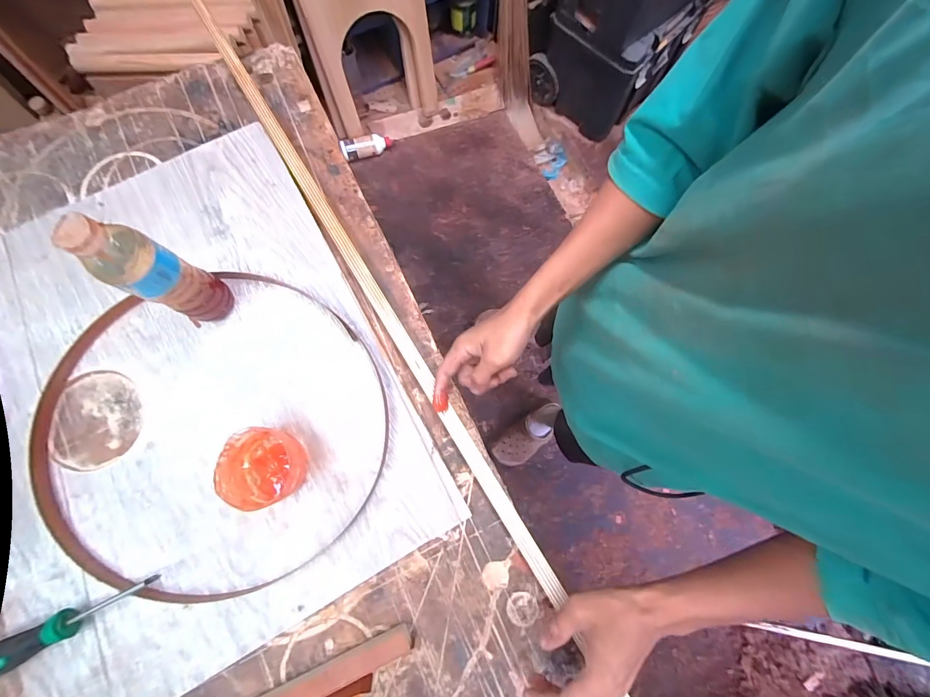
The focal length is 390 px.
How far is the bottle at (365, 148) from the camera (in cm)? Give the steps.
Endpoints: (341, 151), (392, 142)
Physical size ~ 19.7 cm
Size in the image = sqrt((392 - 341)**2 + (151 - 142)**2) = 52 px
Distance from the camera = focal length * physical size / size in the image = 390 * 19.7 / 52 = 147.8 cm
